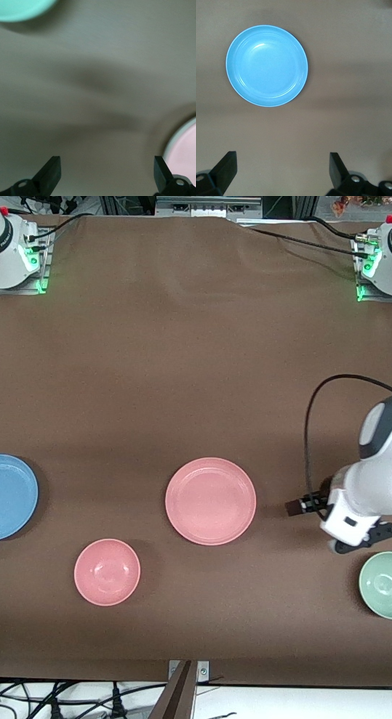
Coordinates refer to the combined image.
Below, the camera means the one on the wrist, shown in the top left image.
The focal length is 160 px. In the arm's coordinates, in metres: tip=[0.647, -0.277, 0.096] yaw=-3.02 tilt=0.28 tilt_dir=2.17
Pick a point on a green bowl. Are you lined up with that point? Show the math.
Green bowl: pixel (13, 7)
Where the gripper would land: (102, 115)
Error right in the picture ≈ -0.100 m
Error up in the picture ≈ 0.157 m
Picture right, in the arm's axes = (cos(yaw), sin(yaw)) = (cos(-3.02), sin(-3.02)) = (-0.993, -0.121)
Picture up, in the arm's axes = (-sin(yaw), cos(yaw)) = (0.121, -0.993)
Move = error right × picture right + error up × picture up = -0.100 × (-0.993, -0.121) + 0.157 × (0.121, -0.993) = (0.118, -0.144) m
Goal = tip + move = (0.647, -0.277) + (0.118, -0.144) = (0.765, -0.421) m
Distance to move = √(0.118² + (-0.144)²) = 0.186 m
Lined up (within 0.02 m)? 0.186 ≥ 0.02, so no
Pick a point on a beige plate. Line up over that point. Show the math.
Beige plate: pixel (176, 137)
Where the gripper would land: (102, 115)
Error right in the picture ≈ 0.131 m
Error up in the picture ≈ -0.048 m
Picture right, in the arm's axes = (cos(yaw), sin(yaw)) = (cos(-3.02), sin(-3.02)) = (-0.993, -0.121)
Picture up, in the arm's axes = (-sin(yaw), cos(yaw)) = (0.121, -0.993)
Move = error right × picture right + error up × picture up = 0.131 × (-0.993, -0.121) + (-0.048) × (0.121, -0.993) = (-0.136, 0.032) m
Goal = tip + move = (0.647, -0.277) + (-0.136, 0.032) = (0.511, -0.245) m
Distance to move = √((-0.136)² + 0.032²) = 0.140 m
Lined up already (within 0.02 m)? 0.140 ≥ 0.02, so no
